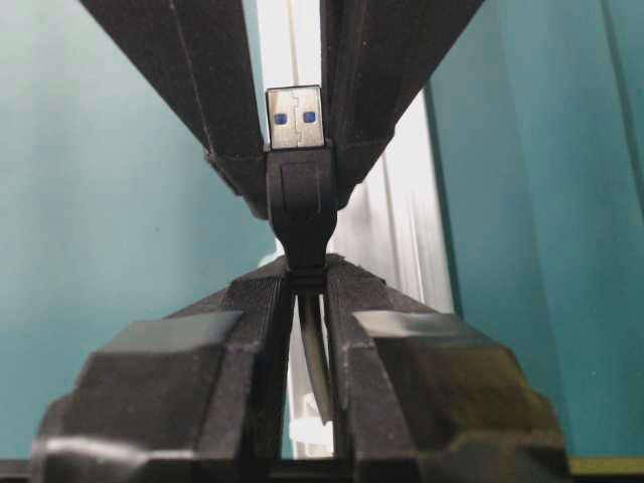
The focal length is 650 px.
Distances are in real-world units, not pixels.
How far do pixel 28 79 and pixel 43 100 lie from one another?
0.038ft

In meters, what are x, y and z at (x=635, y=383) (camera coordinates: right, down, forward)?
(0.121, 0.051, 0.250)

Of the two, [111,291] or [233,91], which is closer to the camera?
[233,91]

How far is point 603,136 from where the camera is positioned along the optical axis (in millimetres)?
274

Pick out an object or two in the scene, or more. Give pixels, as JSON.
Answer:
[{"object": "USB cable", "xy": [303, 192]}]

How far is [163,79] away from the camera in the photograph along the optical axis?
10.8cm

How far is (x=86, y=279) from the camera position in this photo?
25.4cm

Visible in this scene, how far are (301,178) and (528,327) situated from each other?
0.146 m

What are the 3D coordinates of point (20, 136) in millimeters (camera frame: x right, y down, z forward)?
(-121, -47, 267)

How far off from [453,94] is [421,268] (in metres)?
0.084

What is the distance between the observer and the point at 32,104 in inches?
10.65

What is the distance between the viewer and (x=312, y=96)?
0.484ft

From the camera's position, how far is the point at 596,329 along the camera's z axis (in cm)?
25.4

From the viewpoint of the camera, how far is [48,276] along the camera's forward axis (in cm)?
25.4

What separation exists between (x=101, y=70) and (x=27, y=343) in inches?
4.56

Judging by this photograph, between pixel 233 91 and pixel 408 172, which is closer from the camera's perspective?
pixel 233 91

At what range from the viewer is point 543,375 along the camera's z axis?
249 millimetres
